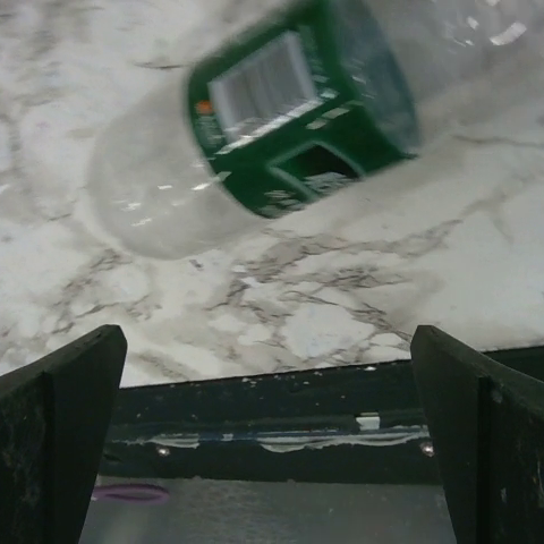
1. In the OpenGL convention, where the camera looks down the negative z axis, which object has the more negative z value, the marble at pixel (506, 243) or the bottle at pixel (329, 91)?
the marble
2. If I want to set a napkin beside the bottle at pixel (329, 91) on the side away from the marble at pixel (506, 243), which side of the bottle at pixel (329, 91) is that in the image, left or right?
left
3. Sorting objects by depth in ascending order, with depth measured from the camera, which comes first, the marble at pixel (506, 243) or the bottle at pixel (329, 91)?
the bottle
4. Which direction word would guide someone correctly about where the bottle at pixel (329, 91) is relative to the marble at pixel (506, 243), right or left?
left
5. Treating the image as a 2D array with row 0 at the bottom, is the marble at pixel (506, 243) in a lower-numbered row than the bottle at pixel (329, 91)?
yes
